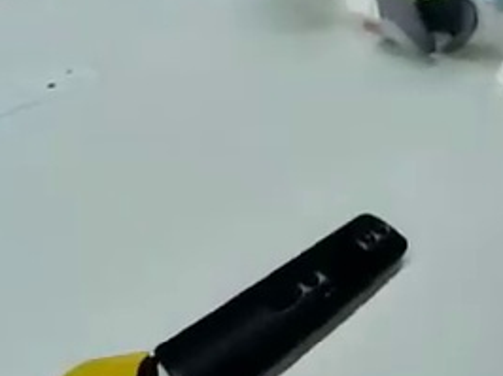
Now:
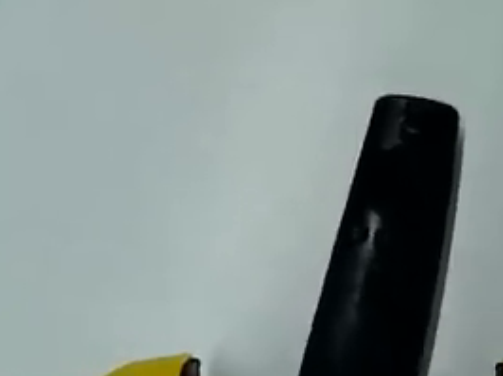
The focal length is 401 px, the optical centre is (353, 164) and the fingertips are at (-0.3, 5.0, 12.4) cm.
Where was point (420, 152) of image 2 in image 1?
[364, 249]
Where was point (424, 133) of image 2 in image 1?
[375, 240]
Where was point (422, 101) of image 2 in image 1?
[389, 228]
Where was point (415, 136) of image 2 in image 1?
[372, 246]
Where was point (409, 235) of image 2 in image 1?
[326, 299]
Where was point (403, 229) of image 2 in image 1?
[327, 295]
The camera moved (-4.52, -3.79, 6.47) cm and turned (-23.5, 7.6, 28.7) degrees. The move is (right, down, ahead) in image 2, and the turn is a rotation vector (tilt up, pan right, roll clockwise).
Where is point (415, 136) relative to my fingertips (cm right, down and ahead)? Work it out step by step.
In image 1: (372, 246)
Lens distortion: small
Without the rotation = (372, 246) rotated by (23.5, -7.6, -28.7) degrees = (316, 80)
Shift in x = 316 - 415 = -99 px
Pixels from centre = 316 - 353 = -37 px
Depth = (focal length · move right - pixels from centre · move ahead) / shift = (401 · (-4.52) - (-37) · 6.47) / (-99) = (-1812.52 - (-239.39)) / (-99) = -1573.13 / (-99) = 15.9 cm
Right of the camera = (x - centre x) · depth / focal length = (415 - 353) · 15.9 / 401 = 2.5 cm
Down from the camera = (y - centre y) · depth / focal length = (136 - 164) · 15.9 / 401 = -1.1 cm
Offset = (right, down, depth) - fingertips = (2.5, -1.1, 15.9) - (-0.3, 5.0, 12.4) = (2.8, -6.1, 3.5) cm
Is that point where the fingertips would close? no
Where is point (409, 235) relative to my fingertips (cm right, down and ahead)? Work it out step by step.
In image 1: (326, 299)
Lens distortion: small
Without the rotation = (326, 299) rotated by (23.5, -7.6, -28.7) degrees = (302, 146)
Shift in x = 302 - 409 = -107 px
Pixels from centre = 302 - 353 = -51 px
Depth = (focal length · move right - pixels from centre · move ahead) / shift = (401 · (-4.52) - (-51) · 6.47) / (-107) = (-1812.52 - (-329.97)) / (-107) = -1482.55 / (-107) = 13.9 cm
Right of the camera = (x - centre x) · depth / focal length = (409 - 353) · 13.9 / 401 = 1.9 cm
Down from the camera = (y - centre y) · depth / focal length = (235 - 164) · 13.9 / 401 = 2.5 cm
Offset = (right, down, depth) - fingertips = (1.9, 2.5, 13.9) - (-0.3, 5.0, 12.4) = (2.2, -2.5, 1.5) cm
Is that point where the fingertips would close? no
